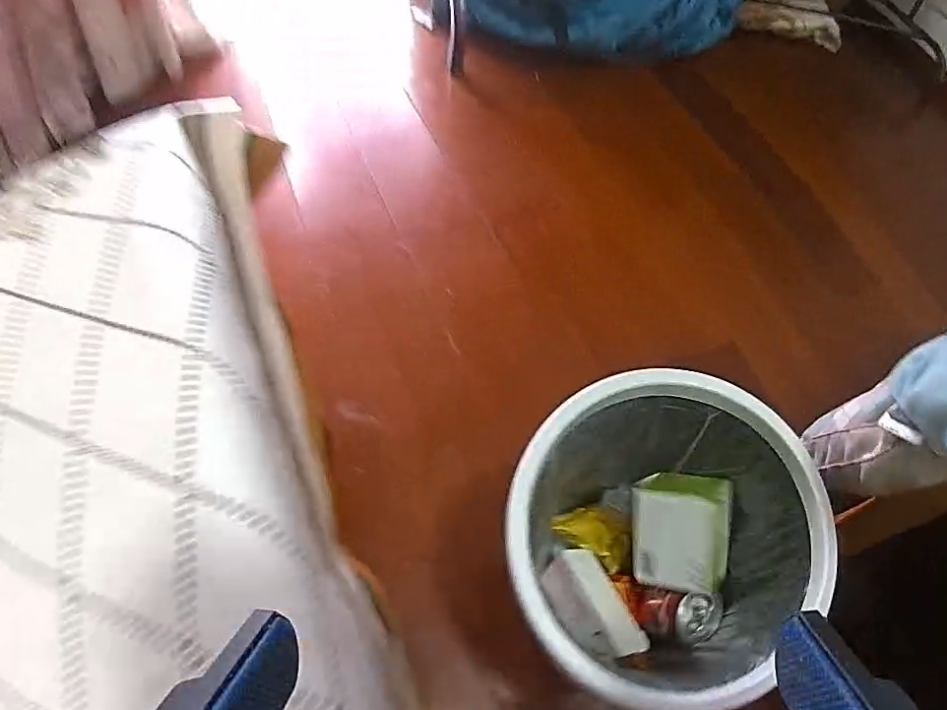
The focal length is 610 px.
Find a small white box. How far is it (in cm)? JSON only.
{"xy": [594, 606], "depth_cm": 50.6}
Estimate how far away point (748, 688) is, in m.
0.36
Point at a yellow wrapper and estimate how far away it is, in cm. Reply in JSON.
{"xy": [589, 537], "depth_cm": 56.9}
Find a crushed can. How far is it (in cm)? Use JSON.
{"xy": [697, 615], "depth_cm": 50.5}
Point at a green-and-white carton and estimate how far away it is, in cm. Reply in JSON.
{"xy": [682, 532], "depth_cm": 50.1}
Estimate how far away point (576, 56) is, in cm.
100.4
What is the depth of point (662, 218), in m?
0.87
